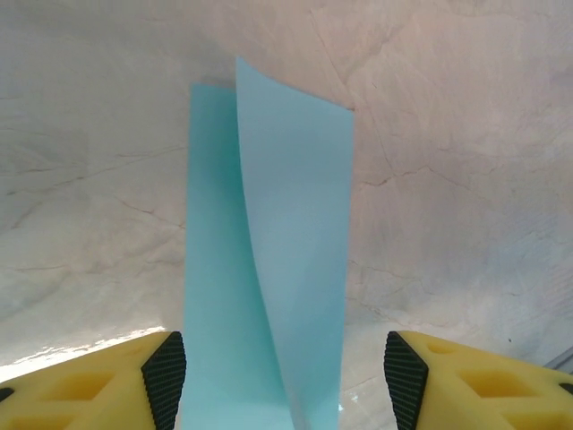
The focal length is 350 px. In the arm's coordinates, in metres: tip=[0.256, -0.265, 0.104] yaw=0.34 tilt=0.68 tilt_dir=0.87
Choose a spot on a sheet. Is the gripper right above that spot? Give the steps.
Sheet: pixel (269, 269)
Spot straight below the gripper: (175, 272)
Error right in the image: about 0.051 m
Error up in the image: about -0.006 m
Image right, in the arm's axes = (cos(yaw), sin(yaw)) = (cos(0.34), sin(0.34)) = (0.943, 0.333)
Image up, in the arm's axes = (-sin(yaw), cos(yaw)) = (-0.333, 0.943)
Move = error right * image right + error up * image up = 0.051 * (0.943, 0.333) + (-0.006) * (-0.333, 0.943) = (0.050, 0.011) m
New position = tip + move = (0.256, -0.265) + (0.050, 0.011) = (0.306, -0.254) m
Length of the move = sqrt(0.050^2 + 0.011^2) = 0.051 m
Lined up (within 0.02 m)? 0.051 >= 0.02, so no
